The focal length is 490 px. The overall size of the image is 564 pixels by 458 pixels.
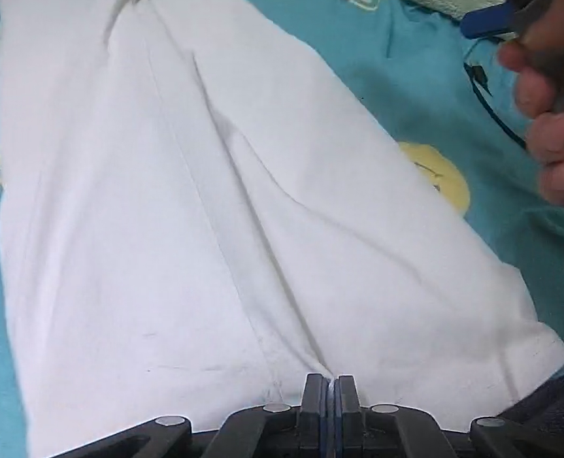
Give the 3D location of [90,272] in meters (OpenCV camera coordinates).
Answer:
(-0.103, 0.021, 0.246)

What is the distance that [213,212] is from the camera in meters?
0.26

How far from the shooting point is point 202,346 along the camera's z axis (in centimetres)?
21.7

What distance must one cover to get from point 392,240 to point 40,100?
0.898ft

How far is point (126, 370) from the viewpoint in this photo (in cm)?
21.5

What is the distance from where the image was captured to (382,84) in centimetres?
35.5

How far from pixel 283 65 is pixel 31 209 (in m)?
0.19

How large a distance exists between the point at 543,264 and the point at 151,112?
0.26 m

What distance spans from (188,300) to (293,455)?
0.14 metres

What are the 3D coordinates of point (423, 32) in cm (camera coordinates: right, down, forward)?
(12.6, -18.5, 41.3)

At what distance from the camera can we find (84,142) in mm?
298

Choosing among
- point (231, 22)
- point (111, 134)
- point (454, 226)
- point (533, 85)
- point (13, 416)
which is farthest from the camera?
point (231, 22)

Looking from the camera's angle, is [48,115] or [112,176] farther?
[48,115]

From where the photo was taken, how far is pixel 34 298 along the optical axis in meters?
0.24

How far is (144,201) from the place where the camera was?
0.878ft

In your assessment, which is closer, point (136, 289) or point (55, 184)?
point (136, 289)

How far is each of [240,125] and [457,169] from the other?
0.14m

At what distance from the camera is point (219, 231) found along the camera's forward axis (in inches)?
9.82

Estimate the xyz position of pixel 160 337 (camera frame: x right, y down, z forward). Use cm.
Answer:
(-5.8, 5.0, 22.2)

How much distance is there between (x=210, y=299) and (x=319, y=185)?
0.09 m

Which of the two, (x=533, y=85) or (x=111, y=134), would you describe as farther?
(x=111, y=134)

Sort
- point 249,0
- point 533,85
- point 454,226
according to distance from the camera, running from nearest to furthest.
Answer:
point 533,85 → point 454,226 → point 249,0

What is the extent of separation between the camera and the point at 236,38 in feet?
1.16
